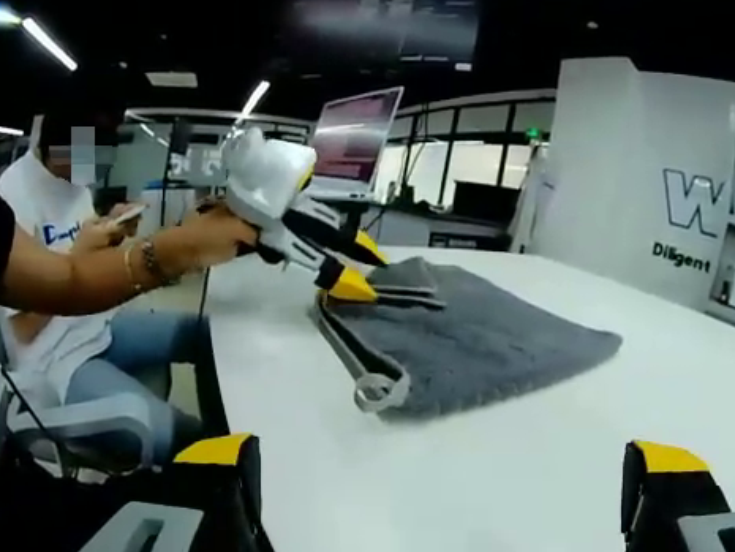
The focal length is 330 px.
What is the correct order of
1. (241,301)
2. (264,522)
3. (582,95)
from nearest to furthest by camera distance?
(264,522), (241,301), (582,95)

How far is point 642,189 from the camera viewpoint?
6.445 feet

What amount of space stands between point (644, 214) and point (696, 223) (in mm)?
475

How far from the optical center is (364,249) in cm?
37.8

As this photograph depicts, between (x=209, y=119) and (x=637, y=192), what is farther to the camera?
(x=209, y=119)

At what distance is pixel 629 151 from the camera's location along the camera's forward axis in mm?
2011

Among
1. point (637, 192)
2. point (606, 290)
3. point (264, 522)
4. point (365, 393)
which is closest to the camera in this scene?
point (264, 522)

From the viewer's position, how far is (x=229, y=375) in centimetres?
23.8

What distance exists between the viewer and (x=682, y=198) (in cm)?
167.9

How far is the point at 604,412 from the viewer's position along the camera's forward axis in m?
0.217

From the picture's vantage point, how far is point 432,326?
1.076 feet

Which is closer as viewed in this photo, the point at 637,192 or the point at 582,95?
the point at 637,192

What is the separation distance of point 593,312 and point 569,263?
7.930ft

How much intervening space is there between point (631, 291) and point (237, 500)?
1.139 metres

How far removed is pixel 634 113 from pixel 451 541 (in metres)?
3.189

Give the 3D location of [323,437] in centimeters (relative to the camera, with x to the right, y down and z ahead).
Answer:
(-3.1, 9.7, 18.8)

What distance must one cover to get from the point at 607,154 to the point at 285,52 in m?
2.672

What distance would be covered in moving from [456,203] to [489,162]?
73.2 cm

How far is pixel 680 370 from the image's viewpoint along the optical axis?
287 mm

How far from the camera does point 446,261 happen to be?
0.797m

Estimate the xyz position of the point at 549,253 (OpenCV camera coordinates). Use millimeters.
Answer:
(1603, -213, 2663)

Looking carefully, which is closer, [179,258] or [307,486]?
[307,486]

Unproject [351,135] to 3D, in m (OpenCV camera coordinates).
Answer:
(-0.049, -0.338, 0.760)
